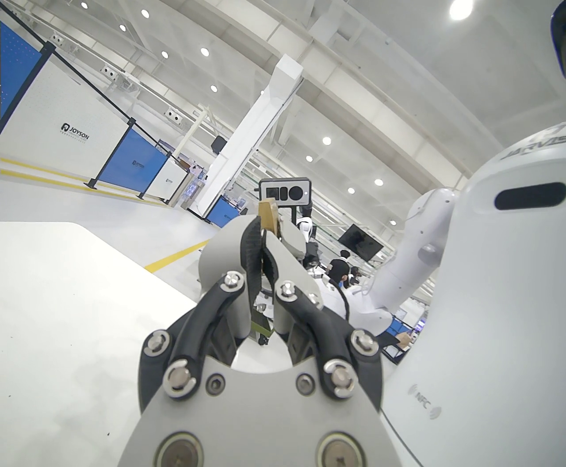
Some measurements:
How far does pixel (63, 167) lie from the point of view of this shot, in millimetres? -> 2369 mm
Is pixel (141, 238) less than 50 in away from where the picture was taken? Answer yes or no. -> No
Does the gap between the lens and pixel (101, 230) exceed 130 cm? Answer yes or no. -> Yes
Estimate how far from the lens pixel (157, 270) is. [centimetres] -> 216.3 cm
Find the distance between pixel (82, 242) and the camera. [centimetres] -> 53.0 cm
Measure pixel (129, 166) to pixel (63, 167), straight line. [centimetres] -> 112.0 cm
